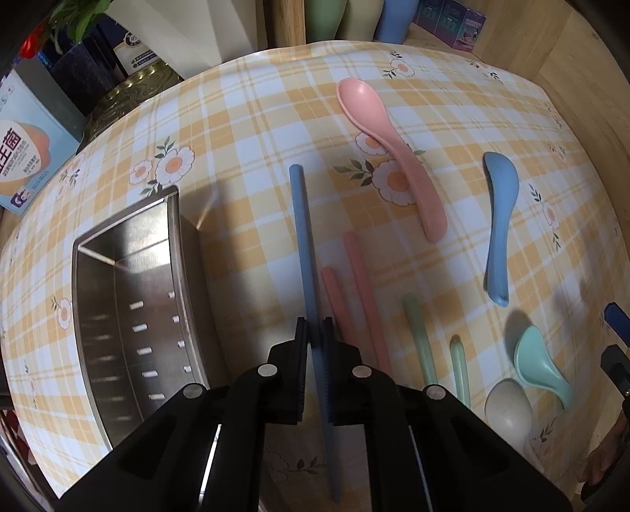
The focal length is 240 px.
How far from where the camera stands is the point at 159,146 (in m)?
0.170

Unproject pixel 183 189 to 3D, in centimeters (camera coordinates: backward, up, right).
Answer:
(-15.6, 5.4, -9.7)

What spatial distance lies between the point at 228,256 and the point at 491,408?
0.208 m

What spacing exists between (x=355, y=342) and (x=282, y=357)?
5.3cm

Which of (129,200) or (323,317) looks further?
(129,200)

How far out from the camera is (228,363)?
4.92 inches

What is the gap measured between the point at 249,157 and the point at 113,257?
0.128 metres

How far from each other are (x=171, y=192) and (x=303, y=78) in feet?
0.563

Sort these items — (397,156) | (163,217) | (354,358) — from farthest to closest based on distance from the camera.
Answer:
1. (397,156)
2. (163,217)
3. (354,358)

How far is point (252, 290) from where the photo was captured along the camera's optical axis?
0.136 m

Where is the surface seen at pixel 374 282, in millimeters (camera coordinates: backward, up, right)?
(-137, -12, 35)

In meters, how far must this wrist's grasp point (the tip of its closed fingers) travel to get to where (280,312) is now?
0.019

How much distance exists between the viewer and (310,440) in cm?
11.2

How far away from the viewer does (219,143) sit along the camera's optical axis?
16.7 cm

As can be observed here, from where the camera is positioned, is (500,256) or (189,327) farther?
(500,256)

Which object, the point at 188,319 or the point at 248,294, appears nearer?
the point at 188,319

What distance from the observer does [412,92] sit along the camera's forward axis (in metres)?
0.187

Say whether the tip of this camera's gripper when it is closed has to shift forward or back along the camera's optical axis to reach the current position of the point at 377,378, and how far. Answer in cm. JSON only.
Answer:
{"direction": "back", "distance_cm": 5.7}

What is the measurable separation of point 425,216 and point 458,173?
68mm

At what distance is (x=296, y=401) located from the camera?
0.219 feet

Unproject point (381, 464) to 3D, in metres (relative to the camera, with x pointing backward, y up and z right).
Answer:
(-0.041, -0.048, 0.016)

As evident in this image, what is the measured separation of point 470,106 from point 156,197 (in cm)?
30.6

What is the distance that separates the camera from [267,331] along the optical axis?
0.130 m

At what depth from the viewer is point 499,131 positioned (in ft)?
0.583

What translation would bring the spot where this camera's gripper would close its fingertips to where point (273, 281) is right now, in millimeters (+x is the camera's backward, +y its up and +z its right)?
(-7, 23, -23)

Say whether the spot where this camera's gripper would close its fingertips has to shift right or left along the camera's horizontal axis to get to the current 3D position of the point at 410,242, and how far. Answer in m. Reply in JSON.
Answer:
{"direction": "right", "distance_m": 0.061}

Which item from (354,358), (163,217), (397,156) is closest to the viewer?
(354,358)
